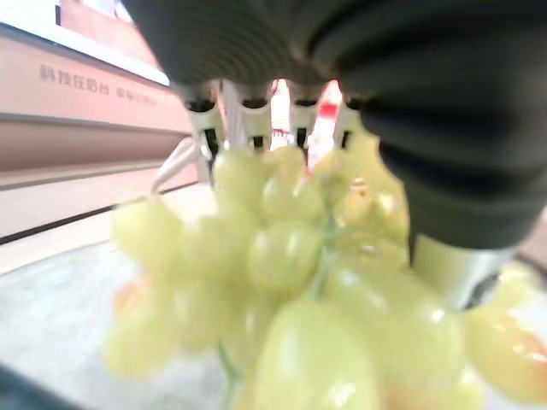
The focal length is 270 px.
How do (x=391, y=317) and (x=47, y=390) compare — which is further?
(x=47, y=390)

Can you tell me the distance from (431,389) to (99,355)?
0.23 m

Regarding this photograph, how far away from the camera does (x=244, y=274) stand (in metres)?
0.09

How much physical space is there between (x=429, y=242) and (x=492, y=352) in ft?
0.41

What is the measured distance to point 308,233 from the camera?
0.09m

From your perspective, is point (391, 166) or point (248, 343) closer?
point (391, 166)

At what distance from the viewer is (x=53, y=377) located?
7.06 inches

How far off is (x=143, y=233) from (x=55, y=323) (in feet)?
0.67

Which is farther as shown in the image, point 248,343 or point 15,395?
point 15,395

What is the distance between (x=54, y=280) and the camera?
0.27 meters

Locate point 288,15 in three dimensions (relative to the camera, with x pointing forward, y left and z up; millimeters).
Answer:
(53, -2, 42)

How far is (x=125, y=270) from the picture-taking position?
0.31 metres

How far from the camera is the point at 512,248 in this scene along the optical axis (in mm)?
66

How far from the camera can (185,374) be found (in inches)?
7.83

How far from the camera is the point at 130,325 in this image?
0.349 ft

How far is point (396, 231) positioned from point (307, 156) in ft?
0.17

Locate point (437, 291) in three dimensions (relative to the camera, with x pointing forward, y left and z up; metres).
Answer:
(0.075, -0.044, -0.019)
